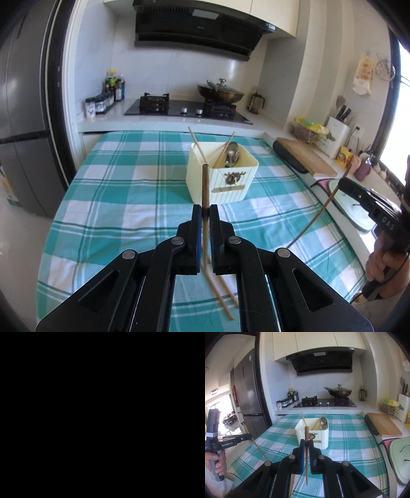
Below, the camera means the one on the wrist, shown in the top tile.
estimated depth of the teal checked cloth at [115, 190]: 0.388 m
point [230, 256] distance to camera: 0.071 m
d_depth(point [276, 196], point [77, 213]): 0.195 m
